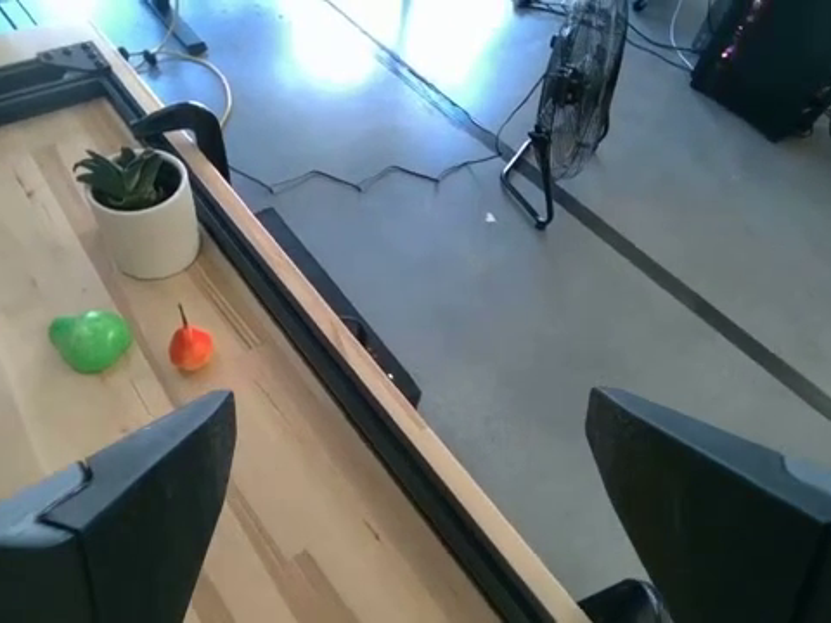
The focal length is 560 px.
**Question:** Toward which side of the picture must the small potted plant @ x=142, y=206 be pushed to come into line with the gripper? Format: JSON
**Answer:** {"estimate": "right"}

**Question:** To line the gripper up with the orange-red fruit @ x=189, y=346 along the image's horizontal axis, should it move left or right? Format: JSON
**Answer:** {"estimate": "left"}

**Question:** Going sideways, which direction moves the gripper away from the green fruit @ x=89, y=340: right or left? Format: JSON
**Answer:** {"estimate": "right"}

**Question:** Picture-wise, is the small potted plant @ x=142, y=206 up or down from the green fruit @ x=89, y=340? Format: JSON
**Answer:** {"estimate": "up"}

